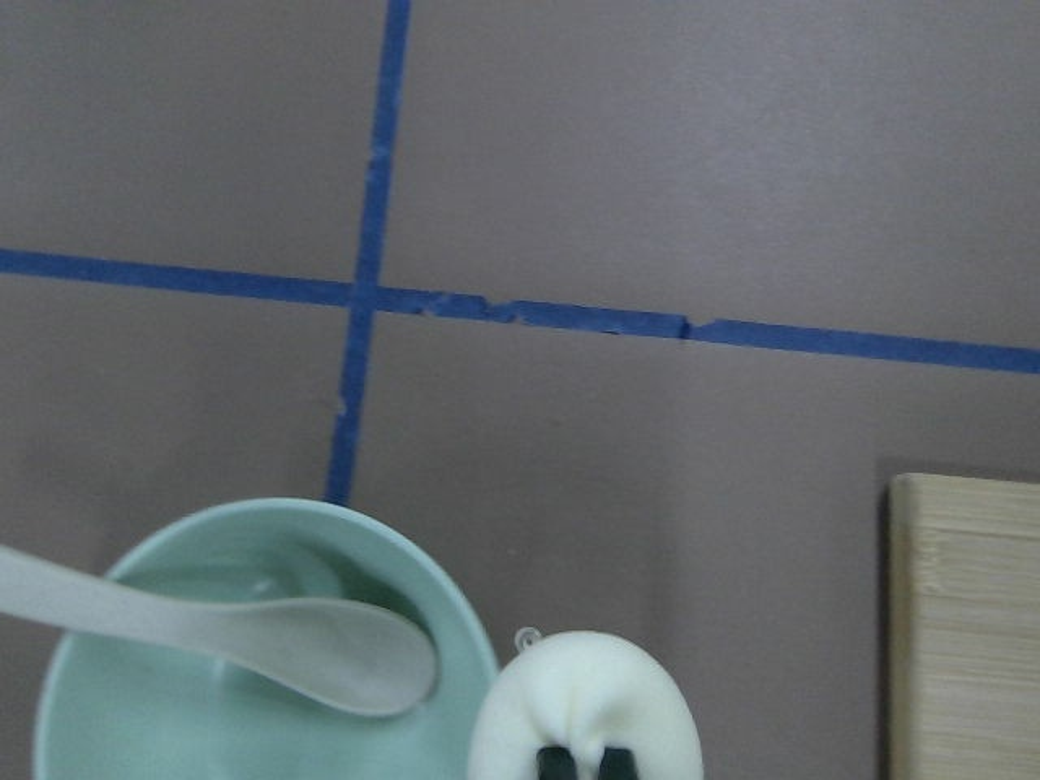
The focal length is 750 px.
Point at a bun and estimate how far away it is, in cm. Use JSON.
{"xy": [587, 704], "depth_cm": 16.5}
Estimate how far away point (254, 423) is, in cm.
28.9
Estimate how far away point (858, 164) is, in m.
0.30
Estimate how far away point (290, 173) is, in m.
0.31
